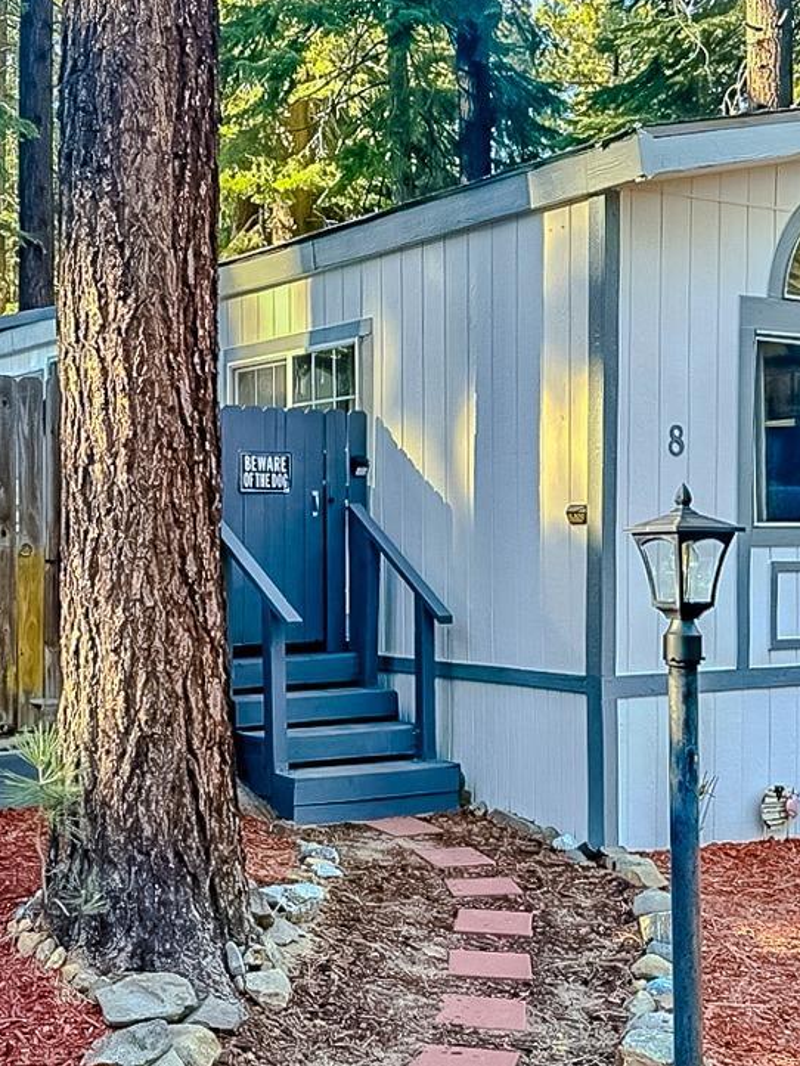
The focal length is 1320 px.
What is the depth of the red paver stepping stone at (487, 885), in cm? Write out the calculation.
Edge pixels: (448, 888), (518, 885)
Real size ≈ 28.8 cm
Size in pixels = √((518 − 448)² + (888 − 885)²) = 70 px
Depth = focal length × real size ÷ size in pixels = 1320 × 28.8 ÷ 70 = 543.1 cm
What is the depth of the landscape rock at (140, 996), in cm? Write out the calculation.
Edge pixels: (96, 1001), (196, 993)
Real size ≈ 28.3 cm
Size in pixels = √((196 − 96)² + (1001 − 993)²) = 100 px
Depth = focal length × real size ÷ size in pixels = 1320 × 28.3 ÷ 100 = 373.6 cm
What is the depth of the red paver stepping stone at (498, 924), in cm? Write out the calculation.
Edge pixels: (454, 920), (532, 925)
Real size ≈ 29.3 cm
Size in pixels = √((532 − 454)² + (925 − 920)²) = 78 px
Depth = focal length × real size ÷ size in pixels = 1320 × 29.3 ÷ 78 = 495.8 cm
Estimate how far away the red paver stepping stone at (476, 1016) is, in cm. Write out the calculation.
Edge pixels: (439, 1010), (527, 1017)
Real size ≈ 27.1 cm
Size in pixels = √((527 − 439)² + (1017 − 1010)²) = 88 px
Depth = focal length × real size ÷ size in pixels = 1320 × 27.1 ÷ 88 = 406.5 cm
